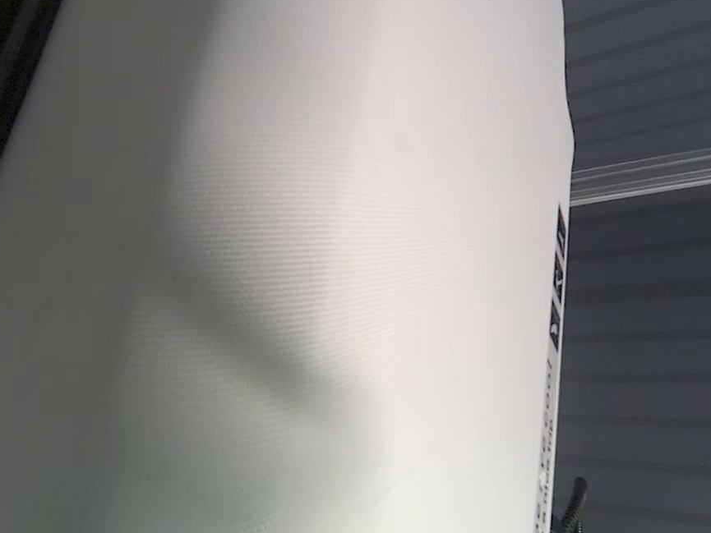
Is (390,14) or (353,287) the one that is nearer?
(353,287)

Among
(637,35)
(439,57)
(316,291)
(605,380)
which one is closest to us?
(316,291)

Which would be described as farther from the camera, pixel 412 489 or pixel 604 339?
pixel 604 339

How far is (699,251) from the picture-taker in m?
0.829

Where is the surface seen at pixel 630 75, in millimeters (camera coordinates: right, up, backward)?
(325, 210, -728)

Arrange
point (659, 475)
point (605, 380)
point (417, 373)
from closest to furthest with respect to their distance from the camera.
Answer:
point (417, 373) → point (659, 475) → point (605, 380)

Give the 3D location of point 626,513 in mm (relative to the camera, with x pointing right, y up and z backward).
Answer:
(362, -315, -755)

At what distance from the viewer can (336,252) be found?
0.106 metres

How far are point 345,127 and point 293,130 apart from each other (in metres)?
0.012

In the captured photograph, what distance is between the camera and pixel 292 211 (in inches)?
4.03

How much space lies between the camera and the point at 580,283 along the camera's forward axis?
89.4cm

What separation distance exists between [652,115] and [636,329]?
0.895ft

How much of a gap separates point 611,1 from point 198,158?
65.4 cm

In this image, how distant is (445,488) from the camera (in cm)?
13.3

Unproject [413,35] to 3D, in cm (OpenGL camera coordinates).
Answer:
(1.3, 5.0, -13.8)

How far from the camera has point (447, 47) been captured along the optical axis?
0.524ft

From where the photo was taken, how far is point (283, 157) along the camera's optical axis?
10.3cm

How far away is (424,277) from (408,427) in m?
0.033

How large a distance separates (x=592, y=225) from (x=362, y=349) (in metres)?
0.890

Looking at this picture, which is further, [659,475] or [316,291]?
[659,475]

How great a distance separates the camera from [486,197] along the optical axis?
0.175m

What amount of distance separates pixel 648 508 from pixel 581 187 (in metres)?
0.454

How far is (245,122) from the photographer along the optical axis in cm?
10.2
